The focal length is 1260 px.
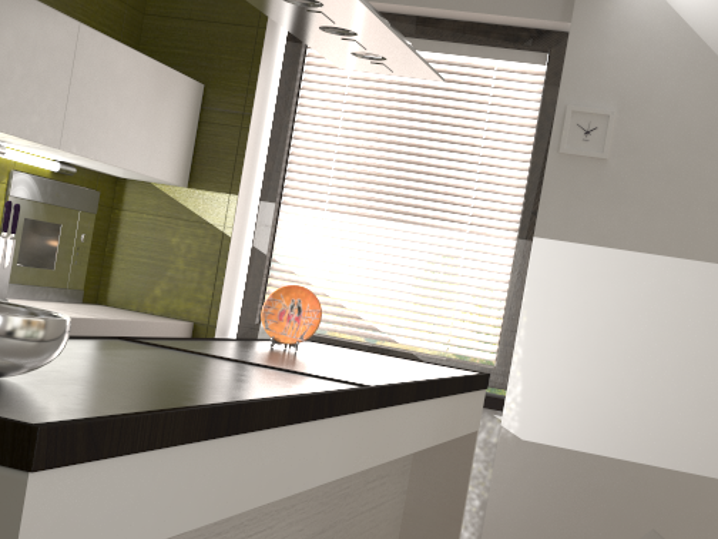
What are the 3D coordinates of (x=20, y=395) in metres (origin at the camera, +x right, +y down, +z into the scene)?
(-0.46, 0.17, 1.71)

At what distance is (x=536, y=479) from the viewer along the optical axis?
4705mm

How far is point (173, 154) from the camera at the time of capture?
509cm

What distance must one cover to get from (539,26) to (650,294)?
3.87 feet

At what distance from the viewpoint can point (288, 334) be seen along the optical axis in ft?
12.3

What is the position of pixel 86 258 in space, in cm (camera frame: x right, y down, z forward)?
(-112, -4, 520)

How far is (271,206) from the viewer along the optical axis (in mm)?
5344

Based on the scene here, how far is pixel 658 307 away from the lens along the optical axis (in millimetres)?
4620

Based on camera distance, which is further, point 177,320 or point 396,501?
point 177,320

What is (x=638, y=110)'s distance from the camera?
4.68 meters

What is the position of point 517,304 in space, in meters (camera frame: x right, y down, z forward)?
(0.63, 0.14, 5.03)

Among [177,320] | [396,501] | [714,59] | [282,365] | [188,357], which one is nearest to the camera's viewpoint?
[188,357]

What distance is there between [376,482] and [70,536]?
7.76ft

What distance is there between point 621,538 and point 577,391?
1.84 ft

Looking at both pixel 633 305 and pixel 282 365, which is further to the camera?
pixel 633 305

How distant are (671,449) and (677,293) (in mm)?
571

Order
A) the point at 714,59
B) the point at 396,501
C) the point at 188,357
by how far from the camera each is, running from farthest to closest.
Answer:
the point at 714,59, the point at 396,501, the point at 188,357

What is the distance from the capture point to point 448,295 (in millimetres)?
5158

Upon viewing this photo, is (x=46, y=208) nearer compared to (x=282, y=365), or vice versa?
(x=282, y=365)

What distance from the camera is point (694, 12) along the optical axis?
465 centimetres

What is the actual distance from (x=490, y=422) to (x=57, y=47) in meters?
2.12

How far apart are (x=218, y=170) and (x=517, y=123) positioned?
1.24 meters

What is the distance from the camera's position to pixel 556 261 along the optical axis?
15.5 feet
